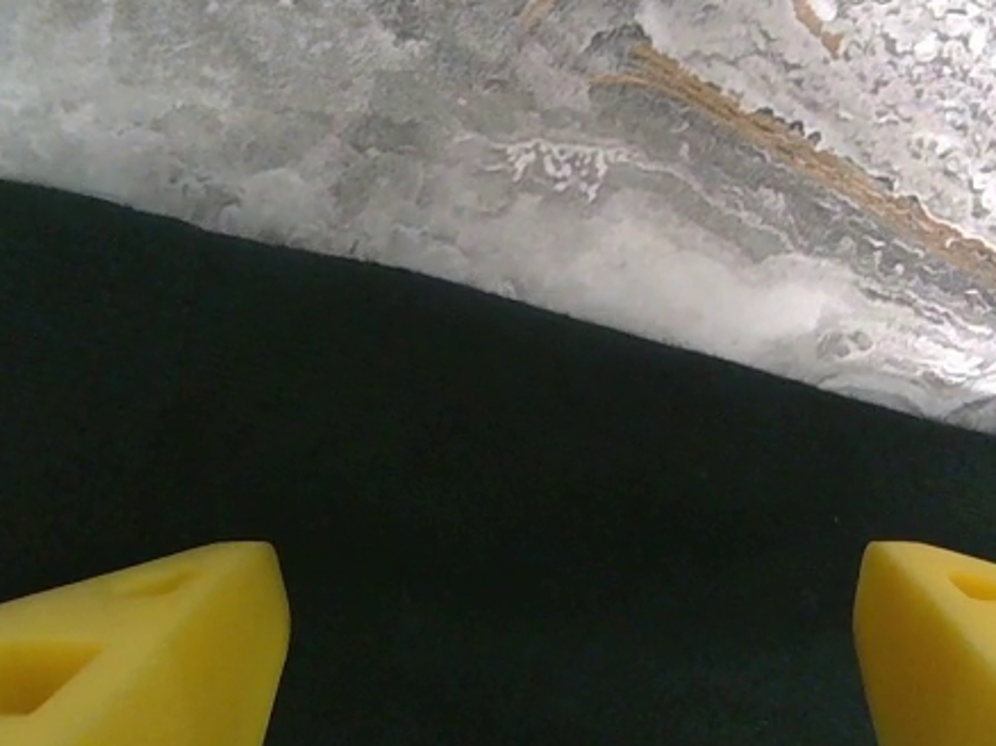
Is the gripper going to be short of the black cloth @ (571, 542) even after moving 2.6 centimetres in the direction it points?
A) No B) Yes
A) No
